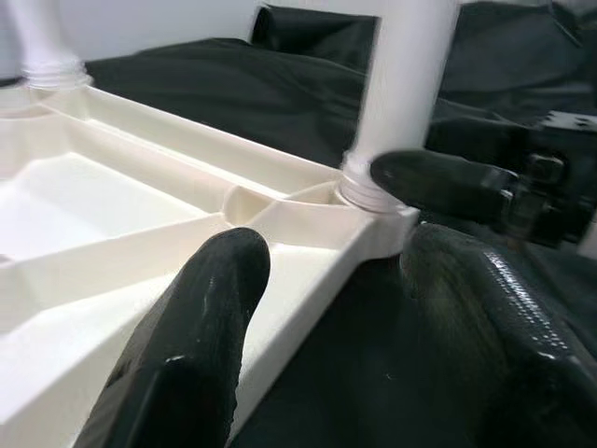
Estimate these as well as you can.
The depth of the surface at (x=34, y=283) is 174 millimetres.
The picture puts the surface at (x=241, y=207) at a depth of 232 millimetres.
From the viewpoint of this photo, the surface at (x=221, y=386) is 63 millimetres away.
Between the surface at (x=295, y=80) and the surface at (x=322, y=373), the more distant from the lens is the surface at (x=295, y=80).
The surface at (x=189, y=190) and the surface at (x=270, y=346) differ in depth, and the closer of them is the surface at (x=270, y=346).
